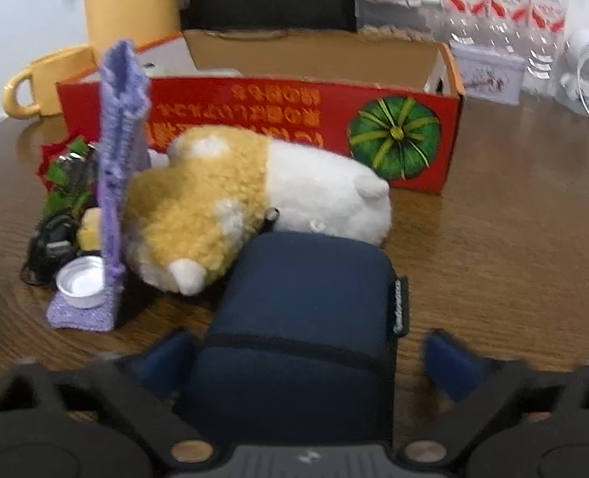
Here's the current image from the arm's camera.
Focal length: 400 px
**So which is further, pixel (155, 361) or pixel (330, 159)?
a. pixel (155, 361)
b. pixel (330, 159)**
b

**Quick sanity check: pixel (174, 279) more than 0.3 metres out from the camera?
a. Yes
b. No**
b

**Kindly provide the distance between pixel (228, 70) and pixel (326, 276).
a. 0.69 metres
b. 0.43 metres
c. 0.26 metres**
b

**Order pixel (228, 70) and pixel (326, 276) by distance to the camera: which is closest?
a. pixel (228, 70)
b. pixel (326, 276)**
b

**How much distance separates the camera from pixel (327, 188)?
a. 0.11 metres
b. 0.30 metres
c. 0.18 metres
d. 0.49 metres**
c

**Depth reading at pixel (538, 296)?
a. 0.86 metres
b. 0.18 metres
c. 0.51 metres
d. 0.30 metres**
b

